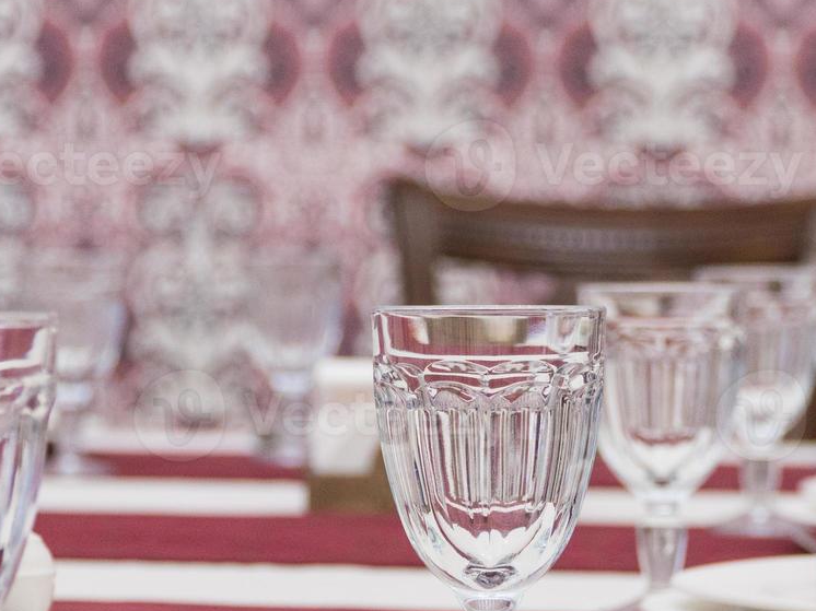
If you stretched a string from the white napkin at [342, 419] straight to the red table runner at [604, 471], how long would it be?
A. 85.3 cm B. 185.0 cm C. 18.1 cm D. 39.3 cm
D
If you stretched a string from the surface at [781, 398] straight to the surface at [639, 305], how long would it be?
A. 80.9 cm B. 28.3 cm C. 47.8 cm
B
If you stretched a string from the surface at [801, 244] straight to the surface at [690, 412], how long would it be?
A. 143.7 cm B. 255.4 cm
A
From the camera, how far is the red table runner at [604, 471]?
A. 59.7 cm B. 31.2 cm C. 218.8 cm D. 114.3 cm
C
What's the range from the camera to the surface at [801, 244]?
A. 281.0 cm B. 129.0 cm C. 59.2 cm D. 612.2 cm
A
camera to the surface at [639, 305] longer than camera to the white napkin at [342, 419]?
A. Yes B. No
B
